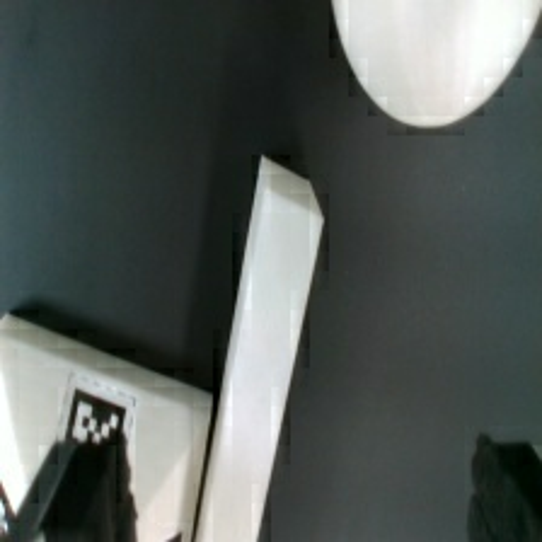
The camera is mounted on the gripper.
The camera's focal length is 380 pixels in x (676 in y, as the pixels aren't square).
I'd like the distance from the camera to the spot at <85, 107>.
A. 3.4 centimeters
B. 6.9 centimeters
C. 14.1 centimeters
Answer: C.
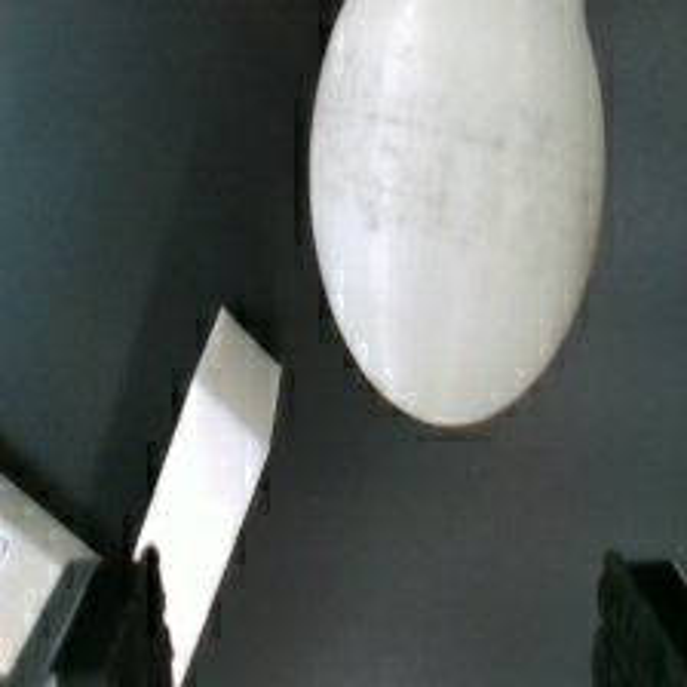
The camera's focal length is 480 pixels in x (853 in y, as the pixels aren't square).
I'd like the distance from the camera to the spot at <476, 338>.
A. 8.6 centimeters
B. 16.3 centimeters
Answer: A.
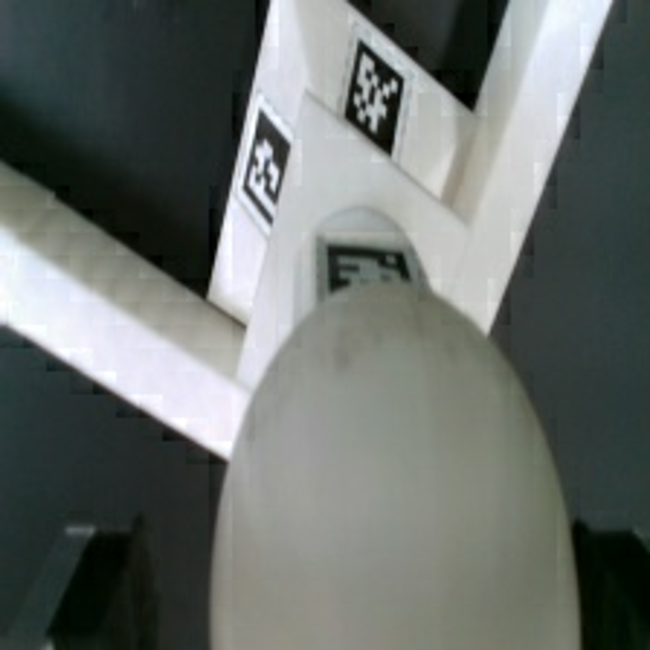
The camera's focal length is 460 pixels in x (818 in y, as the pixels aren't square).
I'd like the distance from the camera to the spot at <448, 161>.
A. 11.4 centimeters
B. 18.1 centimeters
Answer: B.
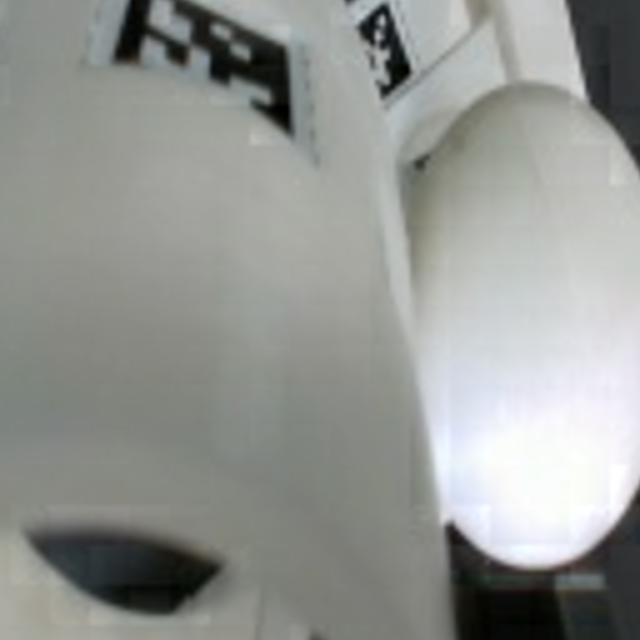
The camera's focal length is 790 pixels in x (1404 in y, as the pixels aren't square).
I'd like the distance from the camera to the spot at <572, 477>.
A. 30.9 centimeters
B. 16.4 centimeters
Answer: B.
